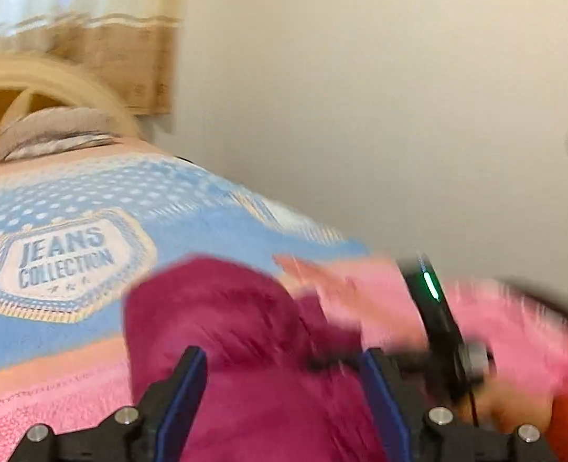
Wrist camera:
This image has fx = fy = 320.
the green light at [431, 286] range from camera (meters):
0.26
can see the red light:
no
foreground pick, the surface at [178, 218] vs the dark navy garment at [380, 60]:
not in the image
